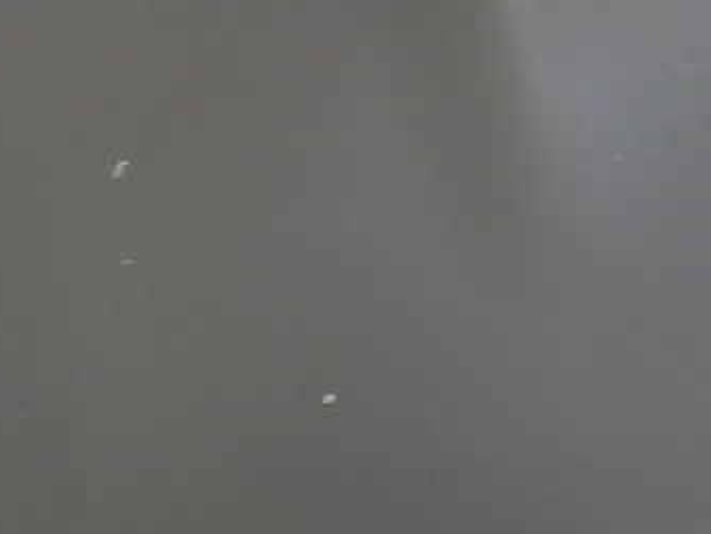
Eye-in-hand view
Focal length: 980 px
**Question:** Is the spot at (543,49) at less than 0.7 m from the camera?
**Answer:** Yes.

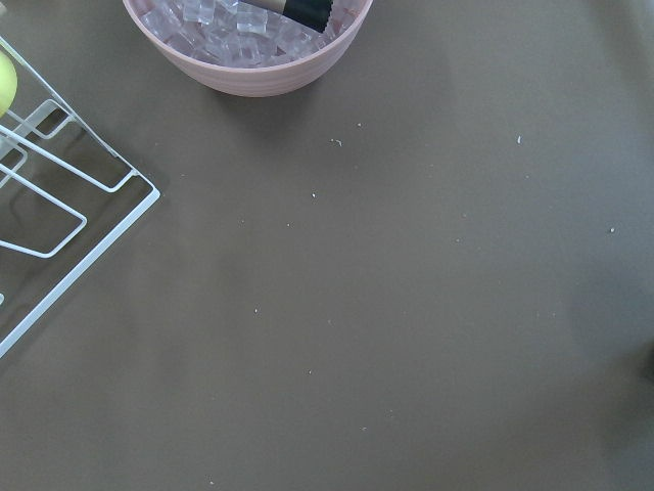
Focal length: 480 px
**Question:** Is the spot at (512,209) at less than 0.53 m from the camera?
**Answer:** Yes.

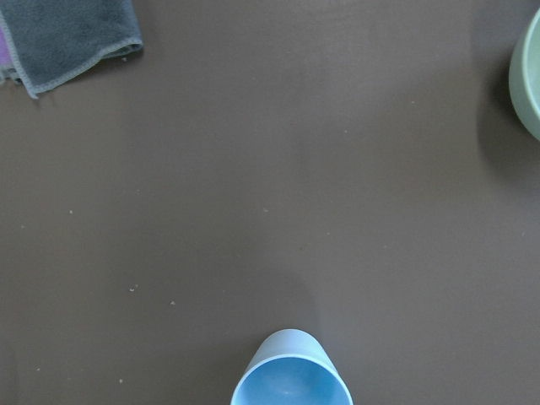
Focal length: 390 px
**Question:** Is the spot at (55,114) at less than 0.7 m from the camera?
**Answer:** Yes.

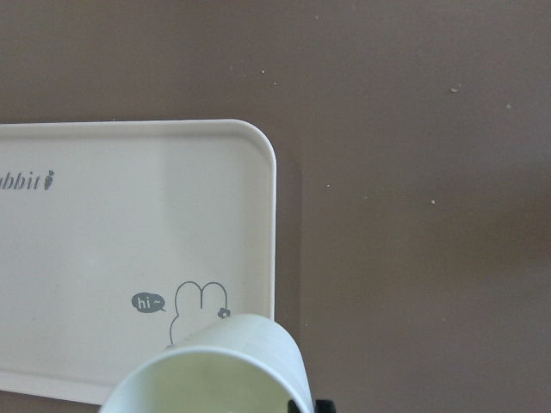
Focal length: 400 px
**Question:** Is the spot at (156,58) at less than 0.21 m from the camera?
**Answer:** No.

